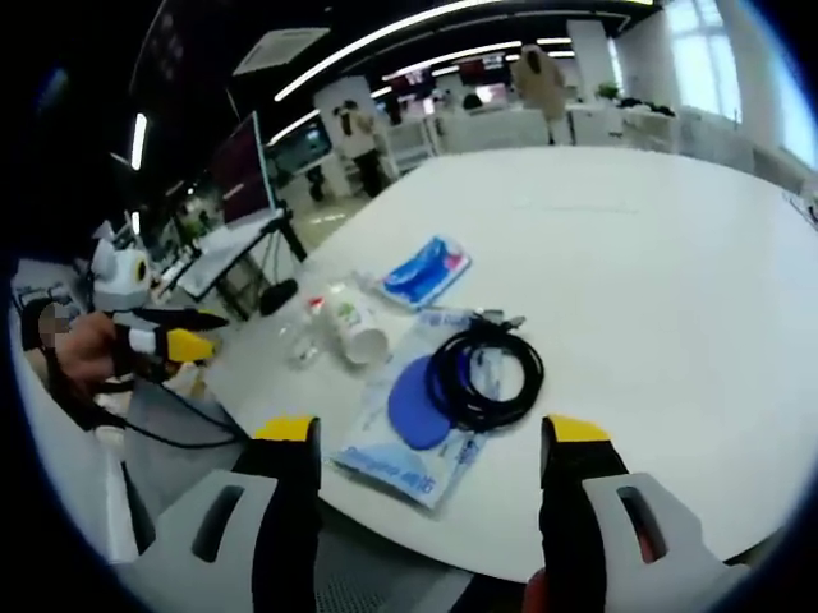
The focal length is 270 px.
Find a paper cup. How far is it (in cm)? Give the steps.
Location: (364, 344)
Edges: (337, 333), (373, 314)
Apparent size = √((373 − 337)² + (333 − 314)²) = 41 px
Physical size ≈ 4.7 cm
Depth = focal length × physical size / apparent size = 270 × 4.7 / 41 = 31.0 cm
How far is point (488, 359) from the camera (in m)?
0.264
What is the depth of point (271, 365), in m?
0.366
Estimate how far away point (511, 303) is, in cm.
32.1
